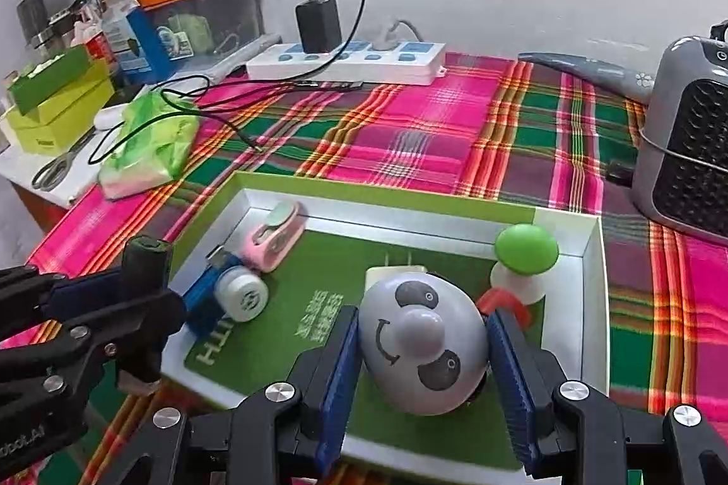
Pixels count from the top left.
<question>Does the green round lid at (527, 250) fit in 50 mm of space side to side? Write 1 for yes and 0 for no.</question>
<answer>1</answer>
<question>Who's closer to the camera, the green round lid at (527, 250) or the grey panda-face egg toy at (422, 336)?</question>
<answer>It's the grey panda-face egg toy.</answer>
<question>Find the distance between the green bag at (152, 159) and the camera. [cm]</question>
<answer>That's 28.5 cm.</answer>
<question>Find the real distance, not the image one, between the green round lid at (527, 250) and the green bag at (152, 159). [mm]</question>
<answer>It comes to 317 mm.</answer>
